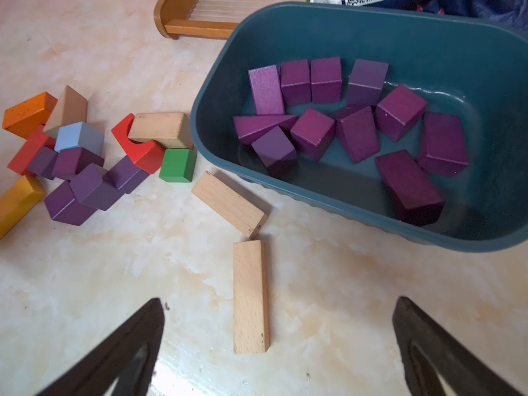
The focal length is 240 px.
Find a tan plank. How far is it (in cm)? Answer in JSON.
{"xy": [250, 295], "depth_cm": 18.7}
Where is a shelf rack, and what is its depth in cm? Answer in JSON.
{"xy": [192, 28], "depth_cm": 30.4}
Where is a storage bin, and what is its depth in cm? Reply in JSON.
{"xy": [521, 207], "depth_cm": 13.9}
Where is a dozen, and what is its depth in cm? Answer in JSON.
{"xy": [357, 130], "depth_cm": 20.8}
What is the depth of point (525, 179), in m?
0.147
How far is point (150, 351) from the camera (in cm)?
8.9
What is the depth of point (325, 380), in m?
0.171
